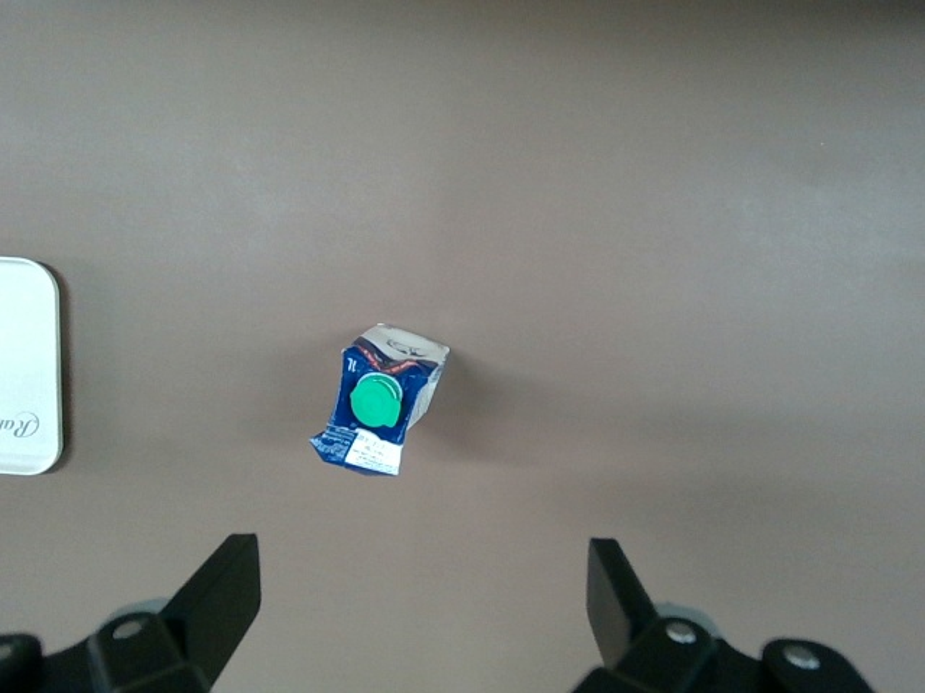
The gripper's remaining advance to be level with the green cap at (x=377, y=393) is 19.8cm.
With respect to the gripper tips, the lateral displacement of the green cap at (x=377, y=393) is 4.4cm to the left.
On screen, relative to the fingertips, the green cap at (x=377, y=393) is higher.
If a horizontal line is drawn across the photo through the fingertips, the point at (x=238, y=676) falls below it.
